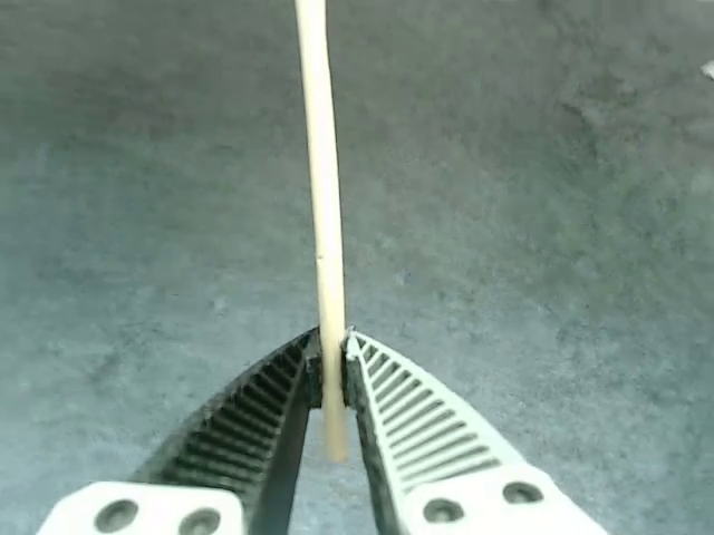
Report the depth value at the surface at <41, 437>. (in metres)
0.278 m.

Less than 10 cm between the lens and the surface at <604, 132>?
No.

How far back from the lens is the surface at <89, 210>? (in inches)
11.9 in.

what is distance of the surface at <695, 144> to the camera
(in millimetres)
275 mm.

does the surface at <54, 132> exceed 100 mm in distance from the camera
Yes.

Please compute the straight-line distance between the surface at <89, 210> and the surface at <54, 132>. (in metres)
0.060 m.

